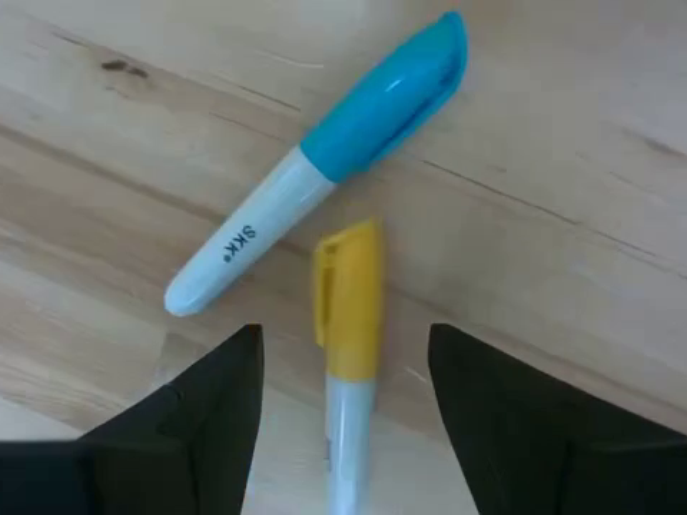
Tell me the horizontal and vertical moves to align the end effector with the blue-capped marker at (322, 159). (Unit: cm) No need to be exact. Spell it out. -> one centimetre to the left; four centimetres up
What's the distance from my viewpoint to the yellow-capped marker at (347, 336) (cm)? No need to be exact. Spell it out. -> eleven centimetres
